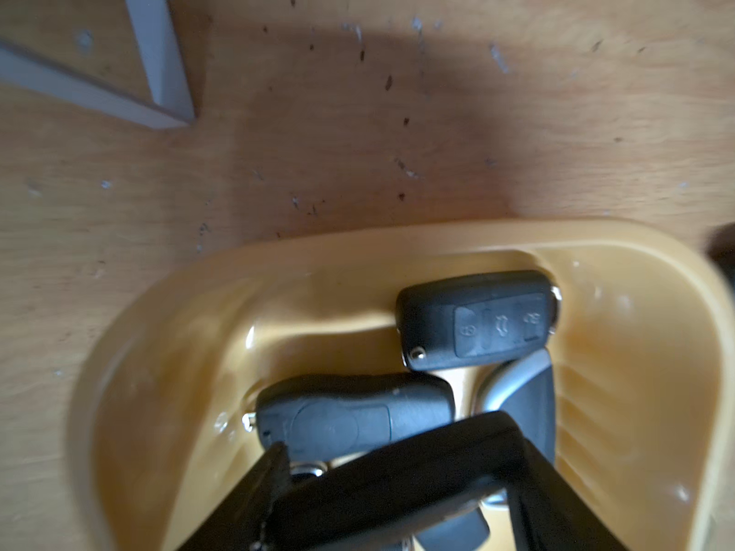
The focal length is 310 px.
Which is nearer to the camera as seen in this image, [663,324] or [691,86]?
[663,324]

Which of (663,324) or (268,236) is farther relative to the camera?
(268,236)

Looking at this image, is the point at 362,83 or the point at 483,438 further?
the point at 362,83

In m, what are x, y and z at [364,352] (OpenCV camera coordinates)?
(0.000, 0.031, 0.132)

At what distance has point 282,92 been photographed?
0.370ft

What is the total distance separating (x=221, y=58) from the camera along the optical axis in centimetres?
10.9

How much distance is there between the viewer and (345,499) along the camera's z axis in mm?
68

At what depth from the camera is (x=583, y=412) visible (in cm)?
12.6

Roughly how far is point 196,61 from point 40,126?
55 millimetres

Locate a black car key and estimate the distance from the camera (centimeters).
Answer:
(393, 482), 6.8 centimeters

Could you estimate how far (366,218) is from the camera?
0.125 m

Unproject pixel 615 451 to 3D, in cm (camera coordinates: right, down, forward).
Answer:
(9.7, 6.4, 11.2)

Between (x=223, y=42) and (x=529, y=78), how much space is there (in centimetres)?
11.1

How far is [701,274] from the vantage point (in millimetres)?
67

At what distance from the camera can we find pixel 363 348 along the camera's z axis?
13.2 cm

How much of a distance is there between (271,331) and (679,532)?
154mm

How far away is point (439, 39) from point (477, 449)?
0.126 metres

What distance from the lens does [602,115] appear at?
0.395 feet
